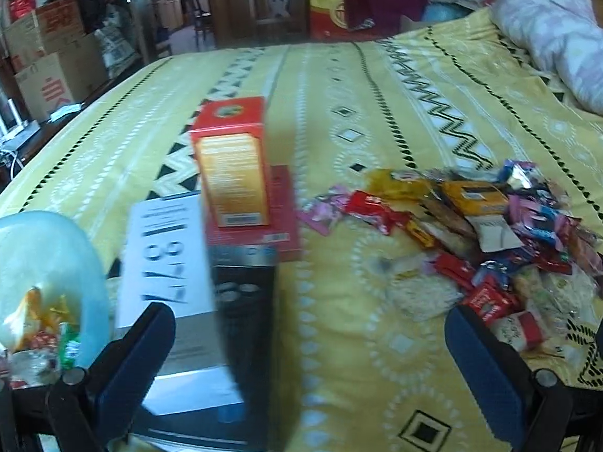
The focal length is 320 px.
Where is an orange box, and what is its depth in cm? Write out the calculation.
Position in the image: (234, 165)
Endpoints: (198, 165), (265, 160)
Span in the image = sqrt((265 - 198)**2 + (165 - 160)**2) = 67 px
Physical span ~ 7.1 cm
Depth = focal length * physical span / span in the image = 320 * 7.1 / 67 = 33.9 cm
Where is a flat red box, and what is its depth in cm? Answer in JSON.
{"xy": [284, 223], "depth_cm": 39.3}
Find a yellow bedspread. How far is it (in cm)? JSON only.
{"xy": [363, 411], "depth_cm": 23.0}
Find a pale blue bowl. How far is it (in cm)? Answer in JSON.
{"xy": [64, 228], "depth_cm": 23.3}
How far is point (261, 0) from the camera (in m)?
1.587
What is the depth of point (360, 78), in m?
0.775
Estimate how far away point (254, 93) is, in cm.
72.6
